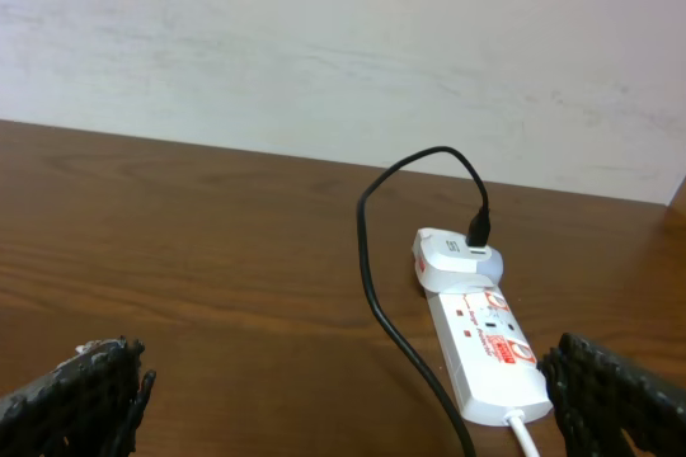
the white adapter at pixel (498, 381) horizontal side vs hand = right
fingertips to the white adapter at pixel (498, 381) along approach axis (mm) = 134
the white adapter at pixel (498, 381) height off gripper centerline, wrist view (mm) = down 135
